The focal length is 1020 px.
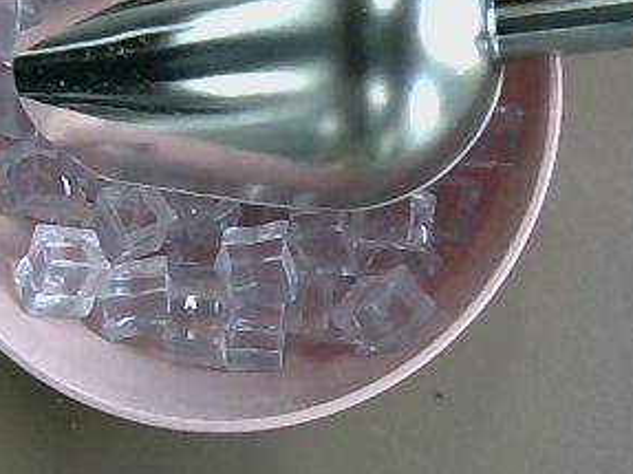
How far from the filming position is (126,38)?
0.975 feet

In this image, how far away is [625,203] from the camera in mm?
390

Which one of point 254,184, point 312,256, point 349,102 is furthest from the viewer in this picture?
point 312,256

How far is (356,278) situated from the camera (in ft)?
1.094

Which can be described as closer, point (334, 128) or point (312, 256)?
point (334, 128)

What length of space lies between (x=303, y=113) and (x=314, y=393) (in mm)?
84

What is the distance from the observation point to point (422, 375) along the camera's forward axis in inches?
15.37

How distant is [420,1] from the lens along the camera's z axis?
28.4 centimetres

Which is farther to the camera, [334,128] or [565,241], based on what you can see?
[565,241]

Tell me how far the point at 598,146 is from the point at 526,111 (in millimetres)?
79

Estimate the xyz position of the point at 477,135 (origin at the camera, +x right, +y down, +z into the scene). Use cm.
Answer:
(4.9, -3.1, 30.9)

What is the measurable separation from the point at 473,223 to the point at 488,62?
0.183 ft

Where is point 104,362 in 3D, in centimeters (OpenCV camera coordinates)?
(-7.1, 4.2, 34.4)

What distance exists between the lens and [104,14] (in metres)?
0.306

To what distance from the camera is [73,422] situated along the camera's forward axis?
0.399 m

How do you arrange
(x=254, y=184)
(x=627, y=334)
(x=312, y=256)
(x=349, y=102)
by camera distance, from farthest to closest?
(x=627, y=334) > (x=312, y=256) > (x=254, y=184) > (x=349, y=102)

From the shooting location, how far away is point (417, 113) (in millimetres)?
292

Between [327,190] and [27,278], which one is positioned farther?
[27,278]

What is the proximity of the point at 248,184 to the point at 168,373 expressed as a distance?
0.077m

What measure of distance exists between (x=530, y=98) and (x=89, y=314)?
0.533ft

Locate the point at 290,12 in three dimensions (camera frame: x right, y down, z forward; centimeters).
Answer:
(-0.7, -6.1, 28.4)

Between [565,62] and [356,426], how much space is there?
0.533 feet

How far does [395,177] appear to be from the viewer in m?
0.306
